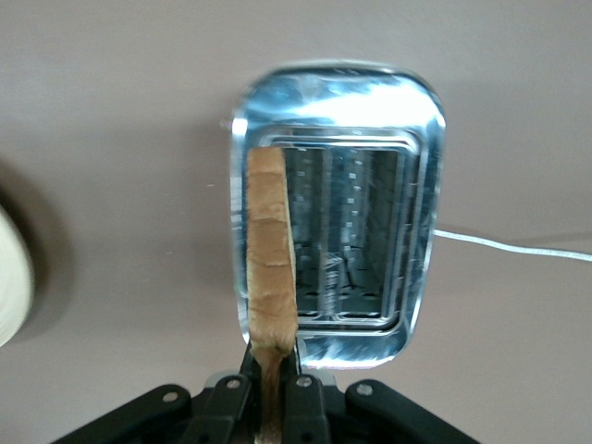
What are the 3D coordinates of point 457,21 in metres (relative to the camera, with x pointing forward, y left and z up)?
(0.378, -0.170, 0.215)

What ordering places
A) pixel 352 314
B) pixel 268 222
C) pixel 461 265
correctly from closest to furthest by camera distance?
1. pixel 268 222
2. pixel 352 314
3. pixel 461 265

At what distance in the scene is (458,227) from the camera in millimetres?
454

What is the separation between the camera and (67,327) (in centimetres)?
51.6

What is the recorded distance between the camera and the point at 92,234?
0.467 meters

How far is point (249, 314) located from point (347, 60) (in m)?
0.339

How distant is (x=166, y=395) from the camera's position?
0.354 feet

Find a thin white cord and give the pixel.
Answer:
(513, 247)

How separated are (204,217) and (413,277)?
0.277 m

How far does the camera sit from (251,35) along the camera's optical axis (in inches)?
15.22

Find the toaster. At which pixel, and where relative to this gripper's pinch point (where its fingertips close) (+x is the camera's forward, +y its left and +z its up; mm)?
(421, 185), offset (93, -99, 87)

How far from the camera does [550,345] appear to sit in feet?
1.673

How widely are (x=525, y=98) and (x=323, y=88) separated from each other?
0.299 m

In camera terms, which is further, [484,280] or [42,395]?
[42,395]

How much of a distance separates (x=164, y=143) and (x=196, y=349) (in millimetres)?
296

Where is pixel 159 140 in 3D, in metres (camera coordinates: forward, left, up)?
(0.426, 0.166, 0.099)

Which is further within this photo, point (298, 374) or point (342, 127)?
point (342, 127)

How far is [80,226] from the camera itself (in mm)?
464

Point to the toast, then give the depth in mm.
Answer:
[270, 250], 155 mm

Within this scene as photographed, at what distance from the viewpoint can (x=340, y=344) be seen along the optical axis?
302 millimetres
